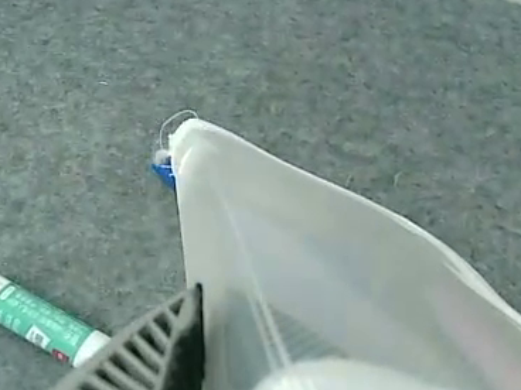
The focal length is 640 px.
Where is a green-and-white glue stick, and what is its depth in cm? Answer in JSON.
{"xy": [38, 317], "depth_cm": 31.2}
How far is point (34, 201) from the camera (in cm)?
35.3
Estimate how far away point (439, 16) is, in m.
0.468
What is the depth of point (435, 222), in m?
0.384
